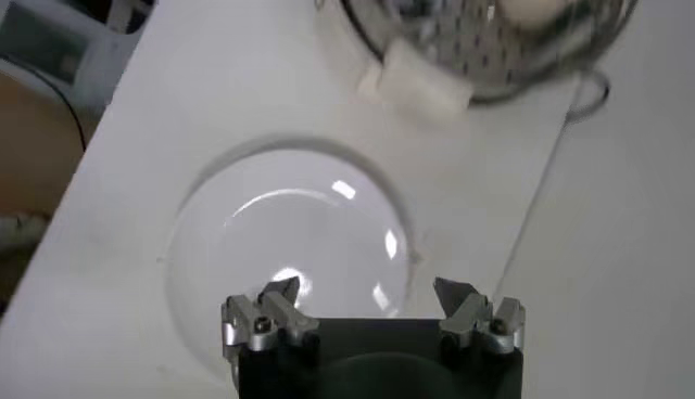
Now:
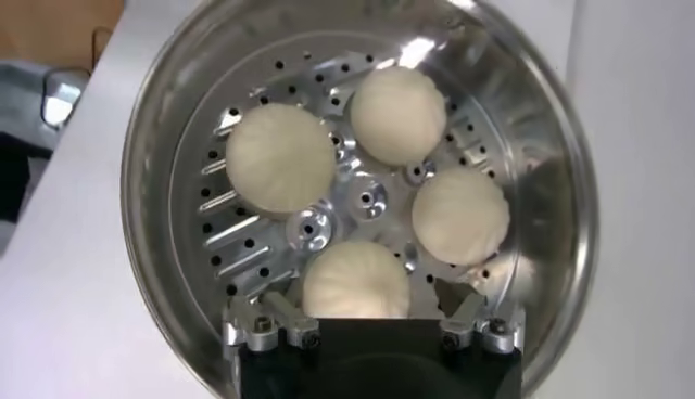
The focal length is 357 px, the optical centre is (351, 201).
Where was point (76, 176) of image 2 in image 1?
out of view
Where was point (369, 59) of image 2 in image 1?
out of view
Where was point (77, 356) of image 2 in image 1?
[214, 75]
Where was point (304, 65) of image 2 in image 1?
out of view
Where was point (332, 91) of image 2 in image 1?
out of view
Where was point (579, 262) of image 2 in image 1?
[623, 10]
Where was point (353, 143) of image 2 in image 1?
out of view
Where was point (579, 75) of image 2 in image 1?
out of view
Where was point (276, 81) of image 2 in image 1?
out of view
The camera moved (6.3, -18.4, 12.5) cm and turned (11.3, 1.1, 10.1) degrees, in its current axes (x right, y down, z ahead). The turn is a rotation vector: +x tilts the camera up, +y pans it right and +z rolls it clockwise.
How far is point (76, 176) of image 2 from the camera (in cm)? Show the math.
Same point in image 1: out of view, so can't triangulate
Depth by eye ≈ 36.6 cm
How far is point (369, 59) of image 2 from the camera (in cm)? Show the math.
Same point in image 1: out of view, so can't triangulate
Depth by eye ≈ 30.2 cm
